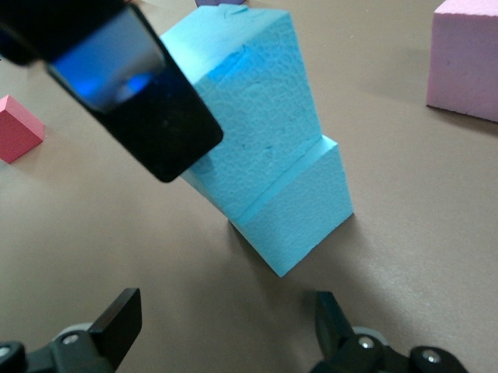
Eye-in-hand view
the block at [21, 130] L-R distance from jaws: 30.4 centimetres to the left
the block at [21, 130] distance to camera: 41.2 centimetres
